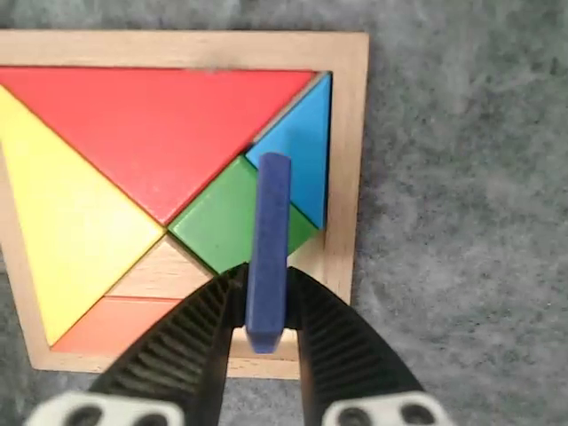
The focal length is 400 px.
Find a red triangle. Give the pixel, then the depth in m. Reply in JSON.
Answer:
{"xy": [169, 116], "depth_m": 0.122}

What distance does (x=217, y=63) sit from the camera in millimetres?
117

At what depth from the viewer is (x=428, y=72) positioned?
0.407 ft

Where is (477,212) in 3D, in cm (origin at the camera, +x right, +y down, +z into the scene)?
(6.7, 0.1, 13.9)

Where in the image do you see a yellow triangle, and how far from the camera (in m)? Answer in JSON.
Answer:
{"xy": [72, 231], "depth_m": 0.137}

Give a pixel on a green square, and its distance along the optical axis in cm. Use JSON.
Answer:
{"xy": [223, 223], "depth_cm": 13.3}

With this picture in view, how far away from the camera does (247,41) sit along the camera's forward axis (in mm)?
114

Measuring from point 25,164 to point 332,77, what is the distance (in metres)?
0.10

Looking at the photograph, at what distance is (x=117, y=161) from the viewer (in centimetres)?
12.8

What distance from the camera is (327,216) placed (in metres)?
0.13

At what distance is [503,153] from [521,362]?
0.09 meters

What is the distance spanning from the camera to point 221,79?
0.12m

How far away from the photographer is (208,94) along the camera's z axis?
12.0 cm

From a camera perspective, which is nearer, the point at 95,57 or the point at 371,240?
the point at 95,57

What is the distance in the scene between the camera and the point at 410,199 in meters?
0.14

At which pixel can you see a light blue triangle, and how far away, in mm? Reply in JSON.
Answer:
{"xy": [306, 151], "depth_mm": 125}

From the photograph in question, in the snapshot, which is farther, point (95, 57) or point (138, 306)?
point (138, 306)

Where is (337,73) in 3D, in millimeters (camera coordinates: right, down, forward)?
(16, -39, 117)

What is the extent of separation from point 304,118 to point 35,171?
0.09 metres
